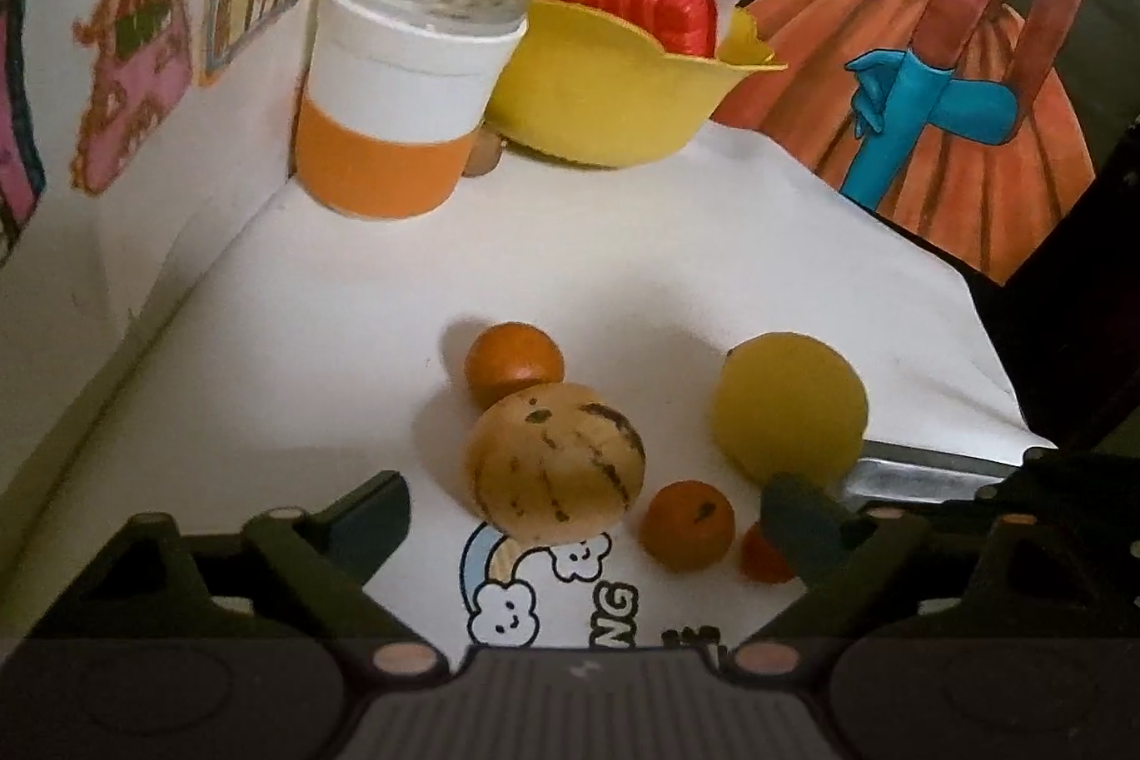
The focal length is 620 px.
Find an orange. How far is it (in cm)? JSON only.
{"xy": [515, 363], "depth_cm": 19.6}
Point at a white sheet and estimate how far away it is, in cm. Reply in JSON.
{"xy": [315, 295], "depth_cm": 20.8}
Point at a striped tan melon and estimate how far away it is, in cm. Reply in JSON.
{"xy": [556, 475], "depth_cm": 15.1}
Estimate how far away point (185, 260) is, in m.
0.17
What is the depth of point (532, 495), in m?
0.15
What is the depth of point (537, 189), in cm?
31.1
